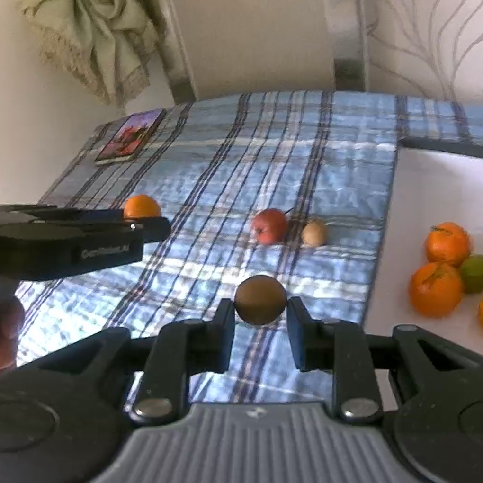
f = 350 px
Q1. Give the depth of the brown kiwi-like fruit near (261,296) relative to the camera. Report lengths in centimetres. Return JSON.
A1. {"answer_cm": 12.9}

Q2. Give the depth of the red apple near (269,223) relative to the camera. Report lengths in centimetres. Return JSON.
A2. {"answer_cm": 30.4}

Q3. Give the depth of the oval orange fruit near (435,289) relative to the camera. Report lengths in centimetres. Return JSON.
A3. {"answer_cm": 20.7}

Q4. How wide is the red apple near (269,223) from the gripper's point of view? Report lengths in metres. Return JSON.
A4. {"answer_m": 0.031}

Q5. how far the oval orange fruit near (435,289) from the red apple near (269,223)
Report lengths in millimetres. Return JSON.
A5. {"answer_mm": 150}

